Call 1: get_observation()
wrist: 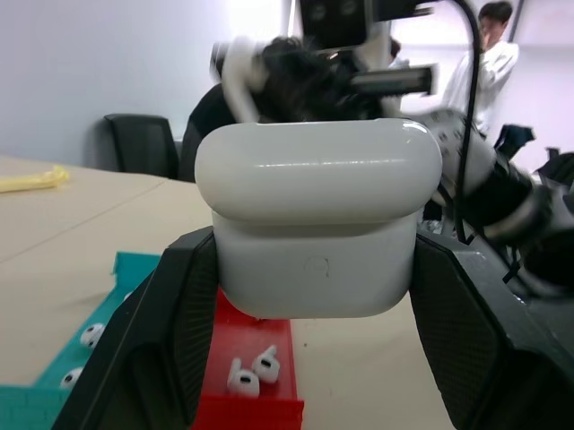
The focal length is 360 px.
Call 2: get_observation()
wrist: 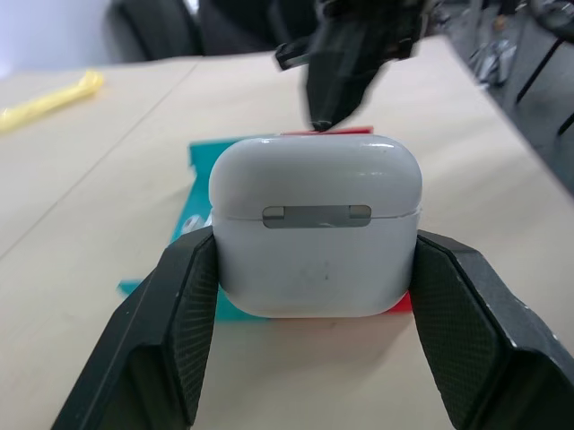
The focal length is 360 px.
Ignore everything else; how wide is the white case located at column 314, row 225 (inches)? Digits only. 2.0
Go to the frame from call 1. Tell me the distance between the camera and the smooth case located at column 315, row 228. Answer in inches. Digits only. 3.3
